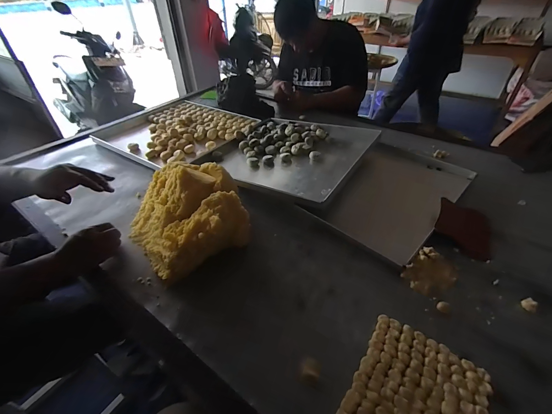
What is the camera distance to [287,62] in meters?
1.40

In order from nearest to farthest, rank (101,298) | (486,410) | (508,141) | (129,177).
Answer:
(486,410) < (101,298) < (129,177) < (508,141)

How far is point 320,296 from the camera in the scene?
1.876 feet

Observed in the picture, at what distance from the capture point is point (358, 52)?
128.1cm

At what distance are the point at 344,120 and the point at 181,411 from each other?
1.39m

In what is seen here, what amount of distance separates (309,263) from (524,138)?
7.235ft

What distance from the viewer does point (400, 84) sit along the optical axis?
1920 millimetres

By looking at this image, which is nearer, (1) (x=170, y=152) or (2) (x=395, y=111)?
(1) (x=170, y=152)

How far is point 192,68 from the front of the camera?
6.726 ft

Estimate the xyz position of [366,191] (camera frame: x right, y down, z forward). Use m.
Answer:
(0.335, -0.059, 1.016)

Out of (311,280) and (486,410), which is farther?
(311,280)

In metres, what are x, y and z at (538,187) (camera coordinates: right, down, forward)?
(0.761, -0.057, 0.795)

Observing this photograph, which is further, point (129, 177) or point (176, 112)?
point (176, 112)

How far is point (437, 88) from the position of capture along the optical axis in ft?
6.36

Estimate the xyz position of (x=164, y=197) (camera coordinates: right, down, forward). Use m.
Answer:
(-0.253, -0.022, 0.623)

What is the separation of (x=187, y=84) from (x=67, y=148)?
1.28m

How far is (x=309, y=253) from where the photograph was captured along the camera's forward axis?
66.2 cm

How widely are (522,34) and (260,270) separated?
2718mm

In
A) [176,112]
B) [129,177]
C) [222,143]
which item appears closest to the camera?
[129,177]

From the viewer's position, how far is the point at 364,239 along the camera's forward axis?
3.275 ft

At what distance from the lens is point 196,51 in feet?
6.47

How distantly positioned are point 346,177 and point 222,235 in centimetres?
38.2

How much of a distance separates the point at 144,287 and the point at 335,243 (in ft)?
1.50
